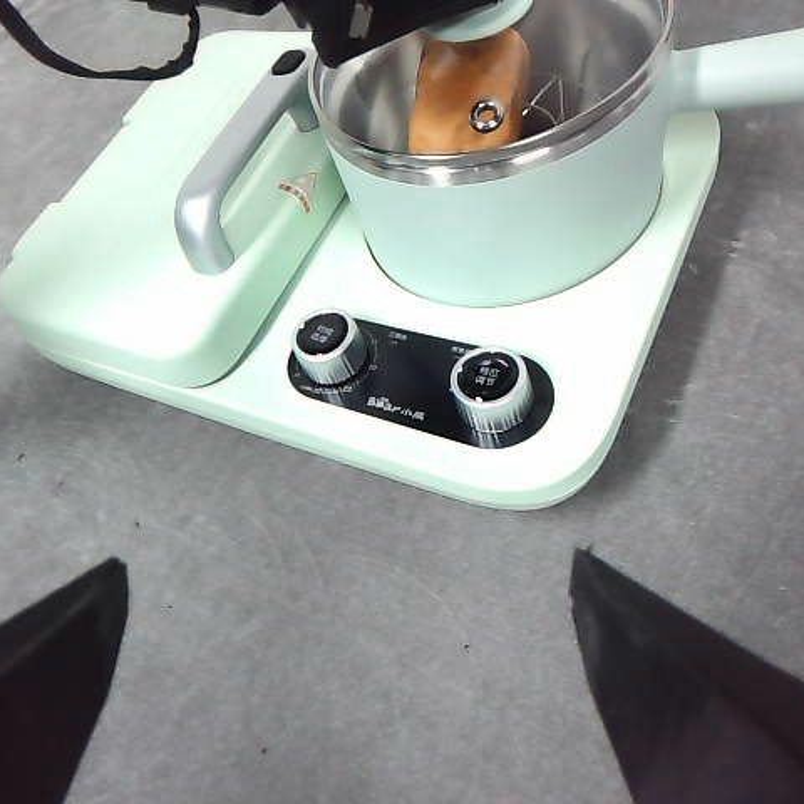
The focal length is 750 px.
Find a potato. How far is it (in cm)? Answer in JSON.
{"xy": [468, 87], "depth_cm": 32.8}
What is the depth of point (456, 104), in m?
0.328
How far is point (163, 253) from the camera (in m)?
0.412
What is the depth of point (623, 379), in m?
0.325
